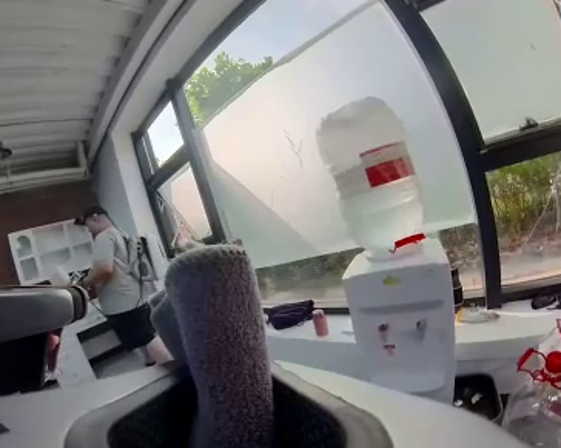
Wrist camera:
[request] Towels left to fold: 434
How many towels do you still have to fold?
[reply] 434 towels.
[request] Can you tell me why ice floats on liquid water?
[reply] Ice floats because it is less dense than liquid water.
[request] camera to the dark grey cloth at (216, 339) distance pls
[reply] 0.07 m
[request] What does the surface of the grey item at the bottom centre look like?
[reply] It has a fuzzy, looped texture like a towel.
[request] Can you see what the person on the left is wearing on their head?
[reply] A dark cap.
[request] Check if the dispenser at (401, 316) is closer to camera than the point at (113, 354). Write 1 for yes and 0 for no.
[reply] 1
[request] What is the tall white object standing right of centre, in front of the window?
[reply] It is a water dispenser with a large bottle on top.
